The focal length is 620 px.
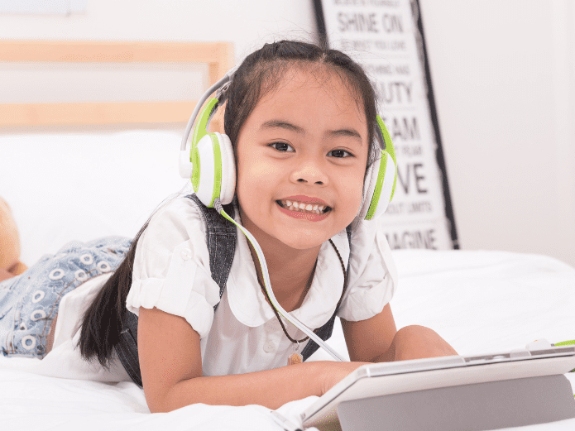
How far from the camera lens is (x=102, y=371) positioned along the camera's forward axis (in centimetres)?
91

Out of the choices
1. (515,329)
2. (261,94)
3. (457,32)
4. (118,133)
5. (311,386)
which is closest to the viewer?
(311,386)

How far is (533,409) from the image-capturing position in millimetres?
565

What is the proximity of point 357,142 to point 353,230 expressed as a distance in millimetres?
164

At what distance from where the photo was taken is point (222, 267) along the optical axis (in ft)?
2.52

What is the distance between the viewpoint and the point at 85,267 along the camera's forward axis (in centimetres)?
107

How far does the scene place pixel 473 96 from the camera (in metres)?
2.56

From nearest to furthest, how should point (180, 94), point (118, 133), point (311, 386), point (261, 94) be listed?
point (311, 386) < point (261, 94) < point (118, 133) < point (180, 94)

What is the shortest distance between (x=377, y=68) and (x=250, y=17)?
1.70ft

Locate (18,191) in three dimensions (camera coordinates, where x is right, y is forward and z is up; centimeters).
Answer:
(-61, 141, 5)

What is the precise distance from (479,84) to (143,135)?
4.93 feet

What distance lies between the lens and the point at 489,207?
2.60m

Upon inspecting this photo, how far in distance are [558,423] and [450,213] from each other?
1.92m

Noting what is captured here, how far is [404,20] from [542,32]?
0.66 meters

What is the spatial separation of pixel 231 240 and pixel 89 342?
0.27 meters

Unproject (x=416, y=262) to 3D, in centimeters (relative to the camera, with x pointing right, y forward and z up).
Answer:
(33, 157, -12)

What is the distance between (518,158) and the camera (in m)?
2.62

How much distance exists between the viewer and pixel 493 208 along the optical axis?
8.54 ft

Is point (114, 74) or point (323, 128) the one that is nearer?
point (323, 128)

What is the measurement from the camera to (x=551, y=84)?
104 inches

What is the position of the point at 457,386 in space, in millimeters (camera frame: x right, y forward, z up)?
(151, 544, -151)

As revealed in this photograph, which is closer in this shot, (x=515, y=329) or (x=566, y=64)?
(x=515, y=329)

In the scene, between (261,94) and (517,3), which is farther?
(517,3)
